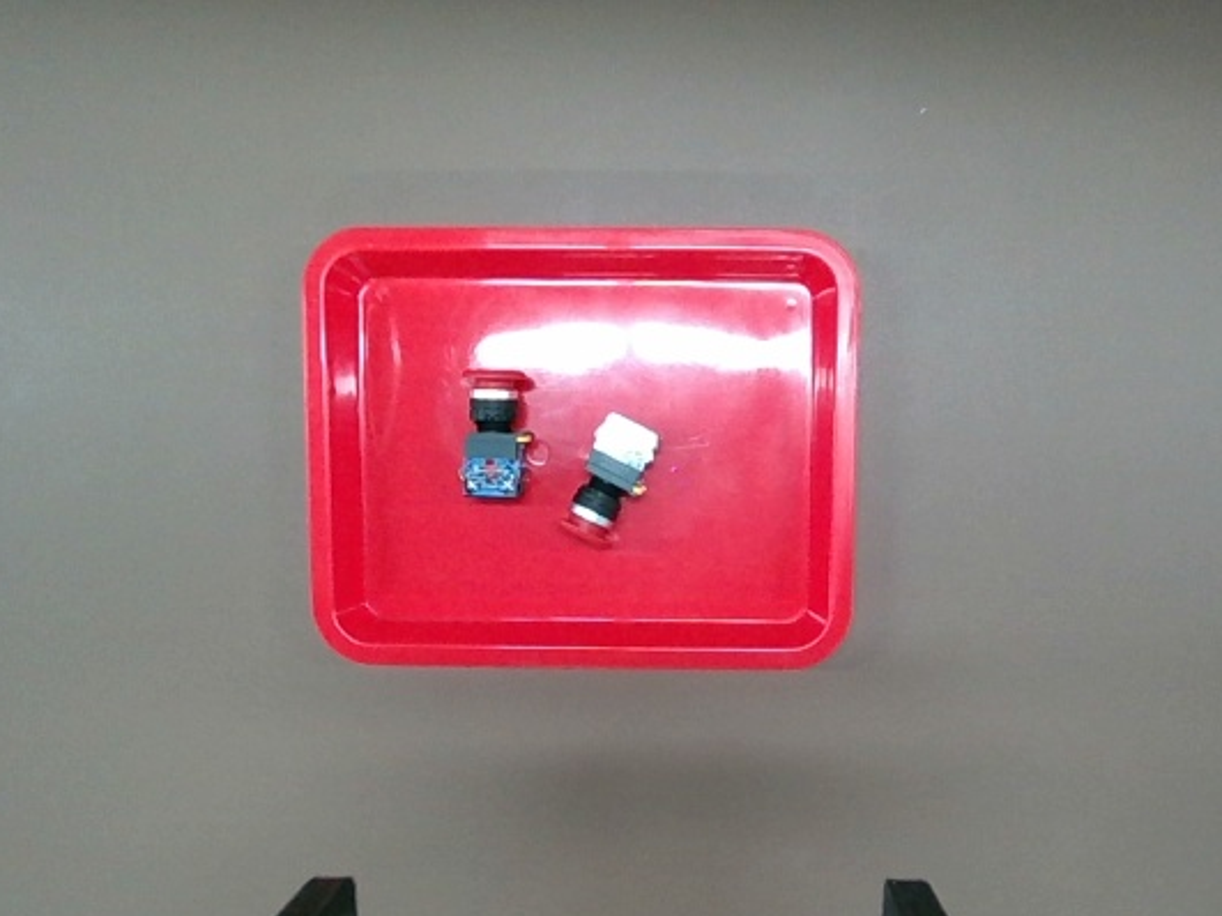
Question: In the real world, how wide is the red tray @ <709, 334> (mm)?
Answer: 332 millimeters

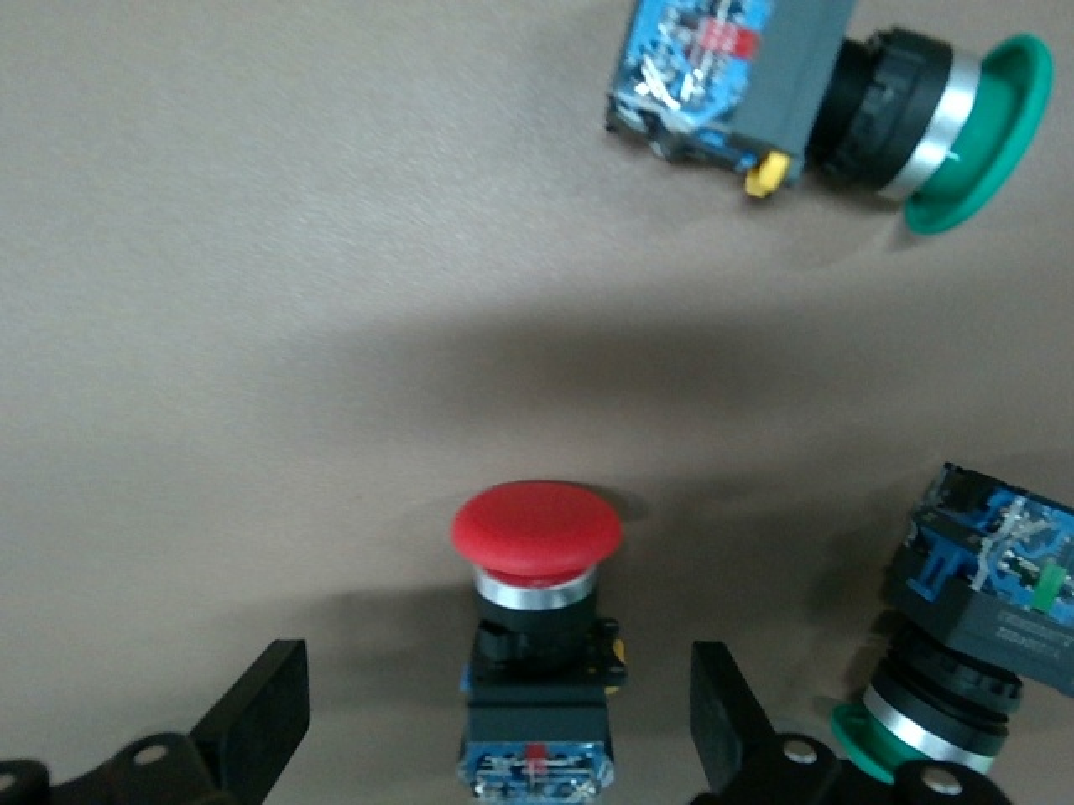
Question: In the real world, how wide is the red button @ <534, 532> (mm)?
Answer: 40 millimeters

